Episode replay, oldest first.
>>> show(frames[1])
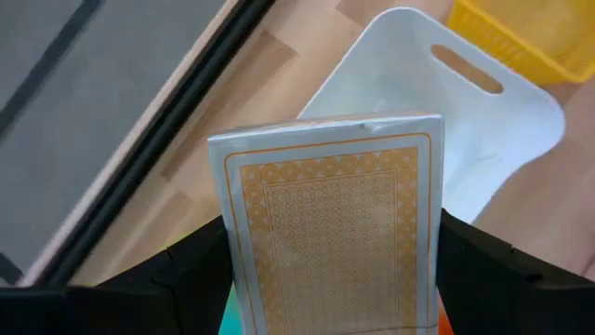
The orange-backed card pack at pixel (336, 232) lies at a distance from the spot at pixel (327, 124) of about 3.1 cm.
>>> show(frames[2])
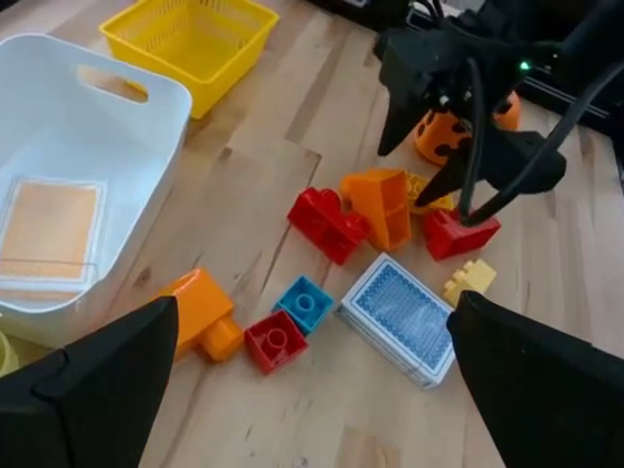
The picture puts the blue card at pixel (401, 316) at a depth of 32.8 cm.
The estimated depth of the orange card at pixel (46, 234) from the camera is 26.9 cm.
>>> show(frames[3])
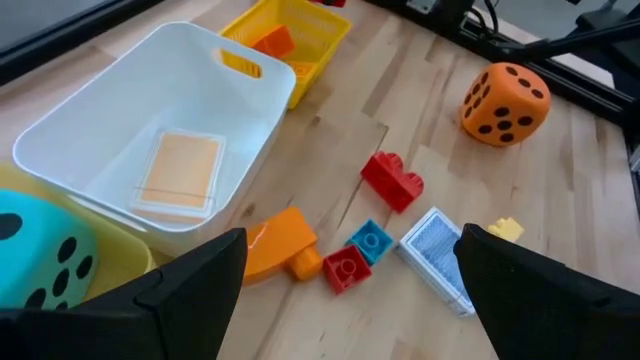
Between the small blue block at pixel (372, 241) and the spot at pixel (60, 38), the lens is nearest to the small blue block at pixel (372, 241).
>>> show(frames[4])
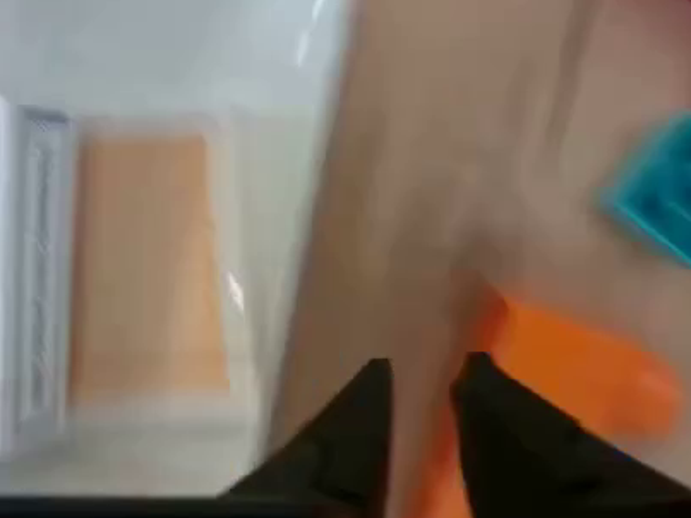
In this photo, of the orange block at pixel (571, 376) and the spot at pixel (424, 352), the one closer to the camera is the orange block at pixel (571, 376).
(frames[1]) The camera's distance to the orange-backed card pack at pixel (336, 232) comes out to 8.8 cm.
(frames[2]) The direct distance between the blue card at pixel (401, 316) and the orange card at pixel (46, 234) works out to 26.2 cm.
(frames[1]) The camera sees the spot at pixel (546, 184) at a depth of 25.5 cm.
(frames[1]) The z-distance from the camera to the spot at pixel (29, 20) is 108.5 cm.
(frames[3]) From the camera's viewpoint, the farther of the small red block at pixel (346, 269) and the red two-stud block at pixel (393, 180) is the red two-stud block.
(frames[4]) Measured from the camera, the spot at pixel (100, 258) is 15.7 cm away.
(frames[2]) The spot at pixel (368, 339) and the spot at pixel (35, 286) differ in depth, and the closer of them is the spot at pixel (35, 286).
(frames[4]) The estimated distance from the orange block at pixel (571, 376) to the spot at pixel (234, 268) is 9.6 cm.
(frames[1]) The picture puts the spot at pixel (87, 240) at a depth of 28.2 cm.
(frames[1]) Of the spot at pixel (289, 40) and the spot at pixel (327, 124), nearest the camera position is the spot at pixel (327, 124).
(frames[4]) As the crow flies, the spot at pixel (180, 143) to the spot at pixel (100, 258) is 3.9 cm.
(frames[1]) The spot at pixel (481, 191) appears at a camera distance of 25.1 cm.
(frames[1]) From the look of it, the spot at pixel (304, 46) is 28.7 cm from the camera.
